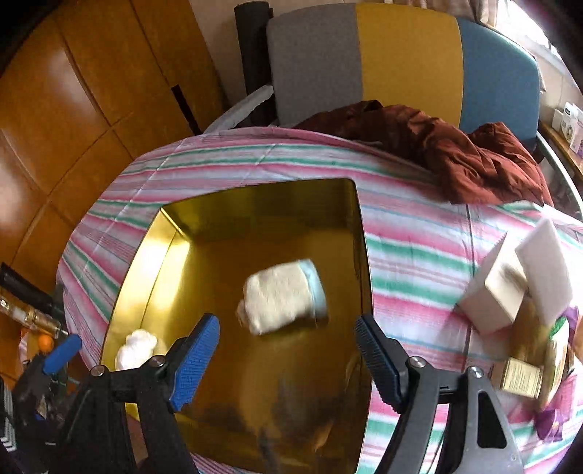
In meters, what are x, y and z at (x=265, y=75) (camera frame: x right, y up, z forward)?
(-0.096, 0.804, 0.766)

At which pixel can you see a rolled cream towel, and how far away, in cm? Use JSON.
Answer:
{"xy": [280, 295], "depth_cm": 18.4}

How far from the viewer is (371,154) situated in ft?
1.055

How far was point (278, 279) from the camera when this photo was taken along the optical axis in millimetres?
192

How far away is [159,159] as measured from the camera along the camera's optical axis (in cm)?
54.1

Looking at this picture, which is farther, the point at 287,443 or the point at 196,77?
the point at 196,77

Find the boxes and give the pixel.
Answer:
(509, 277)

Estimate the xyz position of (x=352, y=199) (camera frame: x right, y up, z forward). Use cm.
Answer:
(7.0, 5.8, 22.5)

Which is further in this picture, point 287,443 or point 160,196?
point 160,196

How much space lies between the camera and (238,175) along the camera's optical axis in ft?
1.206

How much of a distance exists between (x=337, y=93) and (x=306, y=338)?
0.845 meters

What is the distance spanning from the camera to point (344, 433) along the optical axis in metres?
0.143

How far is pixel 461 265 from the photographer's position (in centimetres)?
19.6

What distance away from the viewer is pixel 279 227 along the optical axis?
0.279m

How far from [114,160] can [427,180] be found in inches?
40.85

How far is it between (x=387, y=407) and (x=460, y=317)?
0.113m

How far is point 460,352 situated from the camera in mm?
150

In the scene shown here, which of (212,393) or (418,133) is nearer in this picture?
(212,393)

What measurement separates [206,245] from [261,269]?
0.095m
